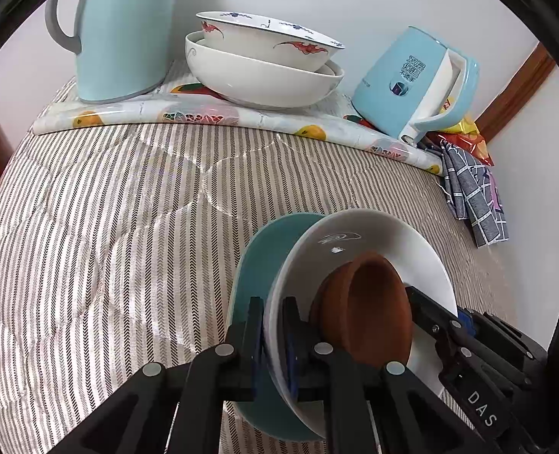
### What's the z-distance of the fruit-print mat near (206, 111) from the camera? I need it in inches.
7.9 inches

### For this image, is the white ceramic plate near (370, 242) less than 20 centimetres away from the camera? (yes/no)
yes

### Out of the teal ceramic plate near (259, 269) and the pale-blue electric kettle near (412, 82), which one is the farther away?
the pale-blue electric kettle

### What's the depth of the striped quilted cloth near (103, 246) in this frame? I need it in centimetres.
13.2 centimetres

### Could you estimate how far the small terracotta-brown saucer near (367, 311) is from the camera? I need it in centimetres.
11.9 centimetres

